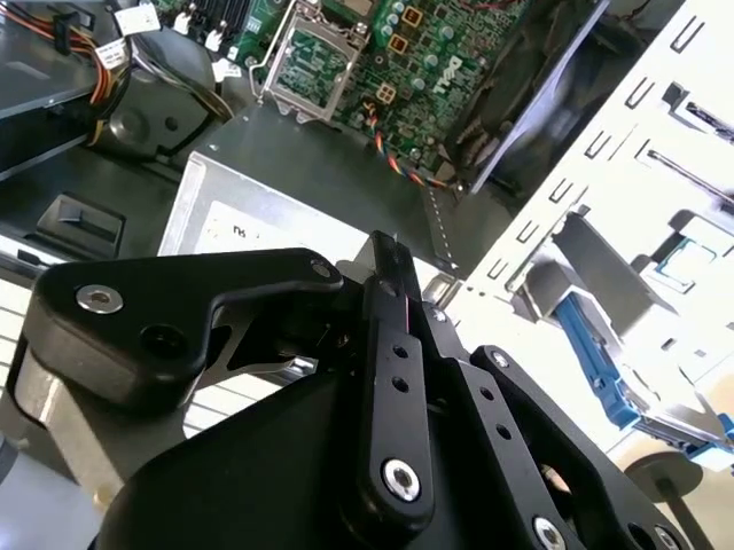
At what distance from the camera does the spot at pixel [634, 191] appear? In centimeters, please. 36.1 cm.
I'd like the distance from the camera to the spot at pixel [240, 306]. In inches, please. 3.6 in.
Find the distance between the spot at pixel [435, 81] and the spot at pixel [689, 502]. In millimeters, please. 2521 mm.
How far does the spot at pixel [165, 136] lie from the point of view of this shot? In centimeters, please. 34.7 cm.
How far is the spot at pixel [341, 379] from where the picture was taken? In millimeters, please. 88 mm.
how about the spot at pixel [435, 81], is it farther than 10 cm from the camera Yes.
